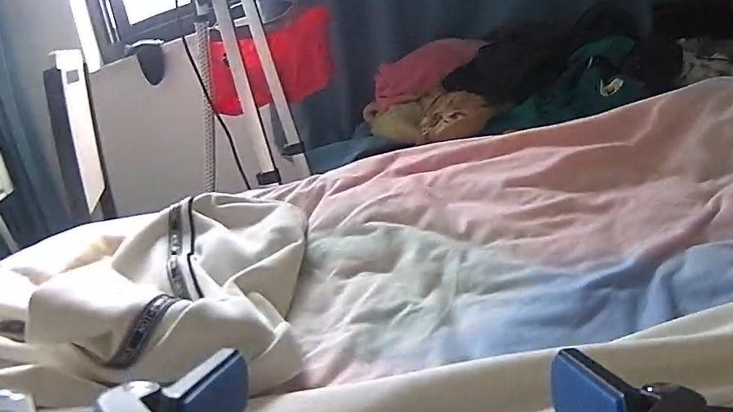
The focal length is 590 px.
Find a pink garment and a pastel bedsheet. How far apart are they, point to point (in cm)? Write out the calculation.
Pink garment: at (419, 74), depth: about 148.5 cm
Pastel bedsheet: at (613, 225), depth: about 49.6 cm
Gap across the image: about 40.4 cm
Depth gap = 148.5 - 49.6 = 98.9 cm
Straight-line distance = sqrt(gap across the image^2 + depth gap^2) = sqrt(40.4^2 + 98.9^2) = 106.8 cm
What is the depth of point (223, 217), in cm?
66.5
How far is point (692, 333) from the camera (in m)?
0.312
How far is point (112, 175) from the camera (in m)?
1.832
